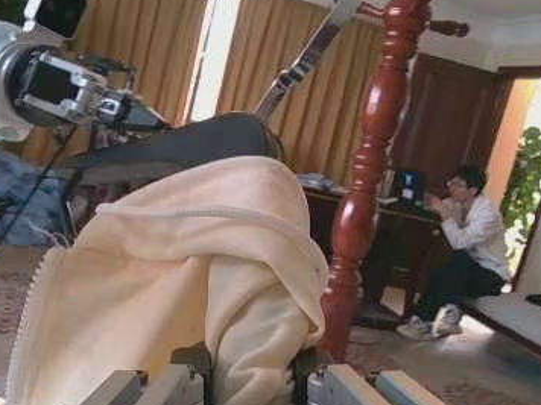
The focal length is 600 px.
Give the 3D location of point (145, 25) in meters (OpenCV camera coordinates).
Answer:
(-1.073, -1.517, 5.054)

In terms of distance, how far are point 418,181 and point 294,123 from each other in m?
2.04

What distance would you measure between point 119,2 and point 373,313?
3226 mm

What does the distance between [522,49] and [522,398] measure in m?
3.11

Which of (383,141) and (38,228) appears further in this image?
(38,228)

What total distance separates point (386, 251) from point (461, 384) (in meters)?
1.01

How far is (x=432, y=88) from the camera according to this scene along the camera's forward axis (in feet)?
17.28

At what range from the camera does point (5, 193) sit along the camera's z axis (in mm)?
3674

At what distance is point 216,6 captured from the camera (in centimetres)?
537.6

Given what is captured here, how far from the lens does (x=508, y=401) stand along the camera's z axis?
10.698 ft

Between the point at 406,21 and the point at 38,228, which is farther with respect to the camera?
the point at 38,228

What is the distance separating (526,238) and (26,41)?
4816mm

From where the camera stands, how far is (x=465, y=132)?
536.1 cm

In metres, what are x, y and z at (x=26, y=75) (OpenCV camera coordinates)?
(-0.188, -0.099, 0.448)

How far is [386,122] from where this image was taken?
3.740ft

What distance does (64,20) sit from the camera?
52.2cm

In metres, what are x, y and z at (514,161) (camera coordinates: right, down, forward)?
(2.127, -0.354, 5.432)

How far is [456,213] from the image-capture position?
4042 mm

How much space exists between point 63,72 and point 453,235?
3812 mm

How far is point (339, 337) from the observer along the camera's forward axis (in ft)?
3.80
